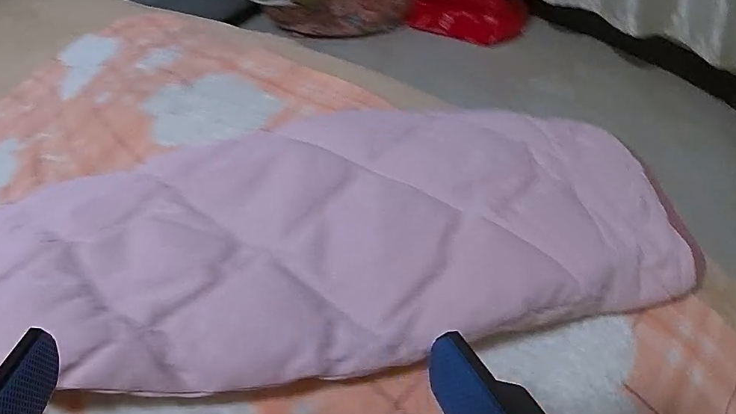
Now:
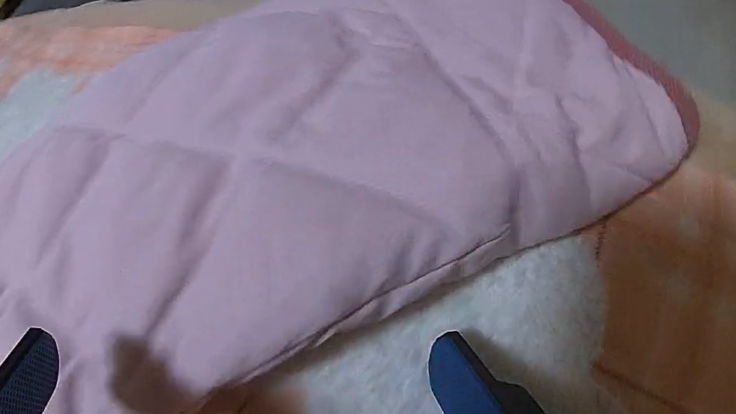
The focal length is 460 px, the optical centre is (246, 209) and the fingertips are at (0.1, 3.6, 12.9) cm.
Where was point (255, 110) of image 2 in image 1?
[480, 187]
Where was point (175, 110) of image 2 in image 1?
[417, 168]
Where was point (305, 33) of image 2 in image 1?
[514, 154]
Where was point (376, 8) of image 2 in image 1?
[549, 151]
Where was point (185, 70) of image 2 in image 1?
[420, 143]
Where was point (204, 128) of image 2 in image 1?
[448, 188]
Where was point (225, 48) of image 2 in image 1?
[453, 140]
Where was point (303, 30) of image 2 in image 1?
[513, 152]
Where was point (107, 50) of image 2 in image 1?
[319, 91]
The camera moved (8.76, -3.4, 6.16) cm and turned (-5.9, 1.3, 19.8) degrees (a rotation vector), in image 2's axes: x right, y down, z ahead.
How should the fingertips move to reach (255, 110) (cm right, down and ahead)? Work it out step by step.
Same point in image 1: (480, 187)
Lens distortion: too large to triangulate
Estimated depth: about 13.6 cm
Right of the camera = (x - centre x) * depth / focal length = (255 - 246) * 13.6 / 460 = 0.3 cm
Down from the camera = (y - centre y) * depth / focal length = (110 - 209) * 13.6 / 460 = -2.9 cm
Offset = (right, down, depth) - fingertips = (0.3, -2.9, 13.6) - (0.1, 3.6, 12.9) = (0.2, -6.5, 0.7) cm
Between the fingers? no
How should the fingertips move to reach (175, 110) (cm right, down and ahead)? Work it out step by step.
Same point in image 1: (417, 168)
Lens distortion: small
Corrected for the turn = (417, 168) rotated by (5.9, -1.3, -19.8) degrees = (376, 66)
Shift in x = 376 - 175 = 201 px
Pixels from centre = 376 - 246 = 130 px
Depth = (focal length * move right - pixels from centre * move ahead) / shift = (460 * 8.76 - 130 * 6.16) / 201 = (4029.6 - 800.8) / 201 = 3228.8 / 201 = 16.1 cm
Right of the camera = (x - centre x) * depth / focal length = (175 - 246) * 16.1 / 460 = -2.5 cm
Down from the camera = (y - centre y) * depth / focal length = (110 - 209) * 16.1 / 460 = -3.5 cm
Offset = (right, down, depth) - fingertips = (-2.5, -3.5, 16.1) - (0.1, 3.6, 12.9) = (-2.6, -7.1, 3.2) cm
Between the fingers? no
